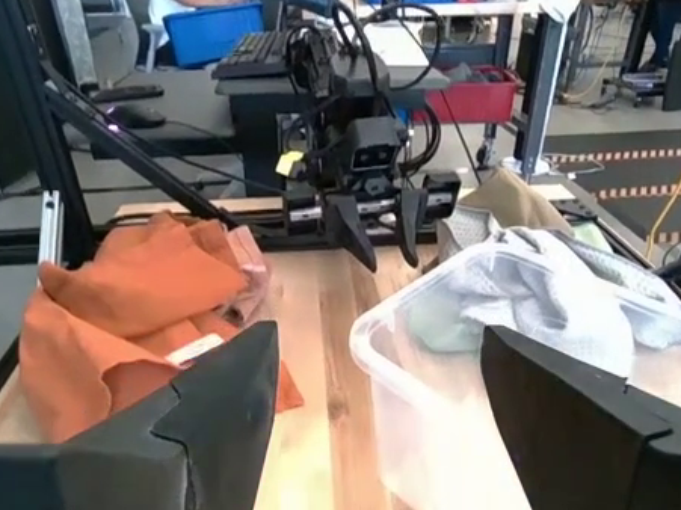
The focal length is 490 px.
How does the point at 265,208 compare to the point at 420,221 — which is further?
the point at 265,208

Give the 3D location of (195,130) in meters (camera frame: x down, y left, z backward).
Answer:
(-0.260, 0.304, -1.016)

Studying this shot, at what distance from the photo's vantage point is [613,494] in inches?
2.50

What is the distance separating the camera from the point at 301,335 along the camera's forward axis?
0.555 metres

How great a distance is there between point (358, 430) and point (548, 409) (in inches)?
15.12

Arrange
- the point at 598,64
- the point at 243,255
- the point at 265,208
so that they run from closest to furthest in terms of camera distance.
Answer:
the point at 243,255, the point at 265,208, the point at 598,64

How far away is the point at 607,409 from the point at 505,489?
0.806ft

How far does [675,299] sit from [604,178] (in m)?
3.012

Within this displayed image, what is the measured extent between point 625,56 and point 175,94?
5042mm

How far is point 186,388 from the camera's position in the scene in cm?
7.1

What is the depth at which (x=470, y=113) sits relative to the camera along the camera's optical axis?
2.847 meters

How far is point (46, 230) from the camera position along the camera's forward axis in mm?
611

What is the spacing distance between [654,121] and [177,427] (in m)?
5.065

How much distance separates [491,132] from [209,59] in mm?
1863

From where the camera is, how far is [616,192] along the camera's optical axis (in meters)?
2.942

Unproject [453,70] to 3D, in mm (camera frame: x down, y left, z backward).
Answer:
(-1100, -671, -2914)

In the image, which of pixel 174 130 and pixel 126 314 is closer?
pixel 126 314

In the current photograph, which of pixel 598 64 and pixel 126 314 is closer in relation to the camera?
pixel 126 314

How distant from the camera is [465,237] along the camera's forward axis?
589 millimetres

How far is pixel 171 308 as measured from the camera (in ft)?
1.515

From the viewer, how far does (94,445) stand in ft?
0.180

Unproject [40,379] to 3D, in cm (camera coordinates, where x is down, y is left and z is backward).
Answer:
(10.8, 26.0, -41.3)

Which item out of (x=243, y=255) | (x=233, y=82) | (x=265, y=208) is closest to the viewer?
(x=243, y=255)
